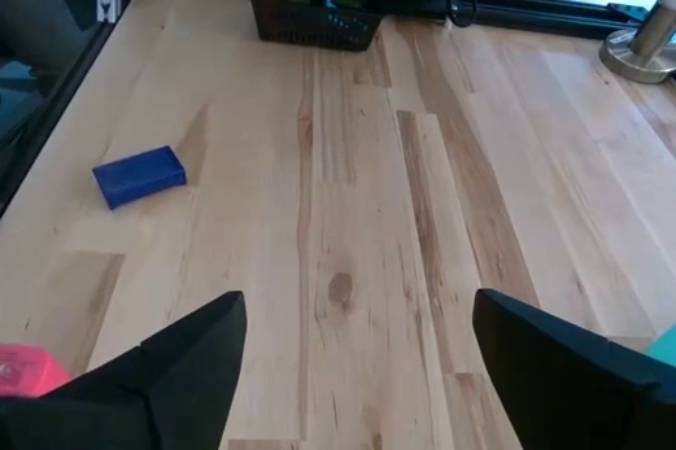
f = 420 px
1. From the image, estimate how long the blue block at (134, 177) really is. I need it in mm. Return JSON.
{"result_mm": 60}
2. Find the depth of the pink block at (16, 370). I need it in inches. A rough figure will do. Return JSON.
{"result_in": 8}
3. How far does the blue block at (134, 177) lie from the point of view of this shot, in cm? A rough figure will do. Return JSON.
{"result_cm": 32}
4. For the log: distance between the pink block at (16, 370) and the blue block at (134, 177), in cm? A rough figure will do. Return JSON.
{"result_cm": 16}
